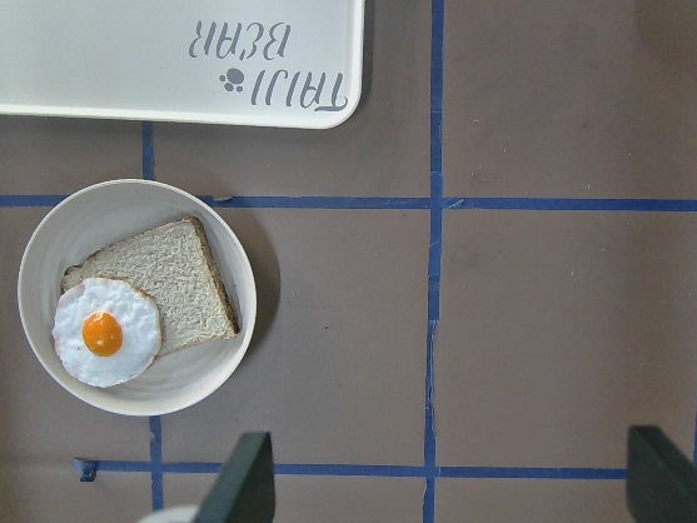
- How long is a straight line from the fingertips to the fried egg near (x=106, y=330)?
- 40.9 centimeters from the fingertips.
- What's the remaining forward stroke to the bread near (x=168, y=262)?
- I'd say 32.6 centimeters.
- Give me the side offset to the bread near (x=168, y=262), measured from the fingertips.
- It's 20.9 centimeters left.
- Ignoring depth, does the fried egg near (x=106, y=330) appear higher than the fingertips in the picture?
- Yes.
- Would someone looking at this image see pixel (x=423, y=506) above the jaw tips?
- No.
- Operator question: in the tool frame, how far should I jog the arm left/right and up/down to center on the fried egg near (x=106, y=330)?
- Move 25.6 centimeters left and 5.9 centimeters down.
